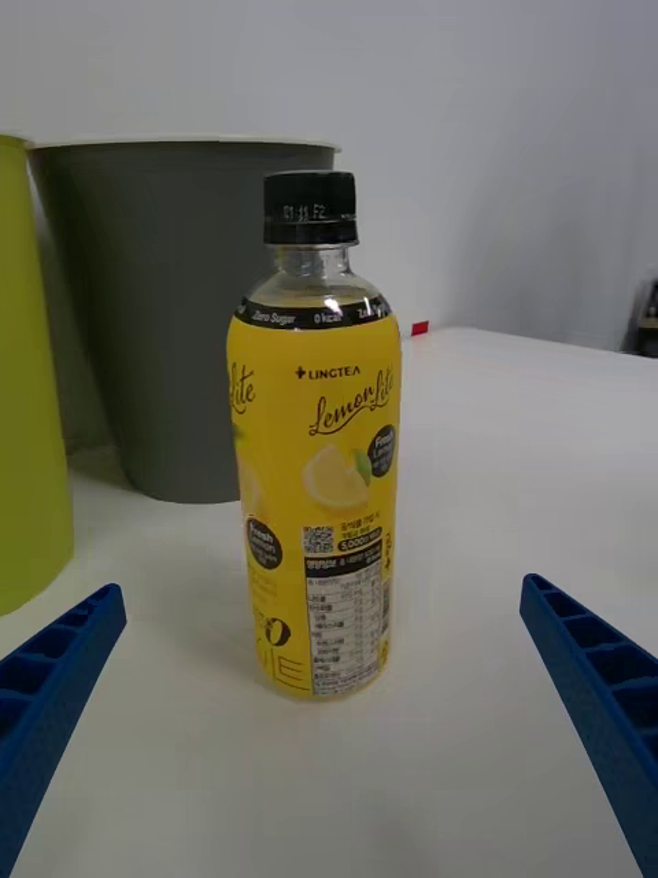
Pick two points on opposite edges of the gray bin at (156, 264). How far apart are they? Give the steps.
Physical span ≈ 22.9 cm
Edge pixels: (183, 141), (183, 501)
Span in the image = 501 - 141 = 360 px
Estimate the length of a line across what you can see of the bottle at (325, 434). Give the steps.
Physical span ≈ 6.0 cm
Edge pixels: (233, 434), (398, 434)
Span in the image = 398 - 233 = 165 px
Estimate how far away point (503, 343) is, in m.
0.78
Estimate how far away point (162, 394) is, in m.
0.35
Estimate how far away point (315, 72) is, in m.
0.55
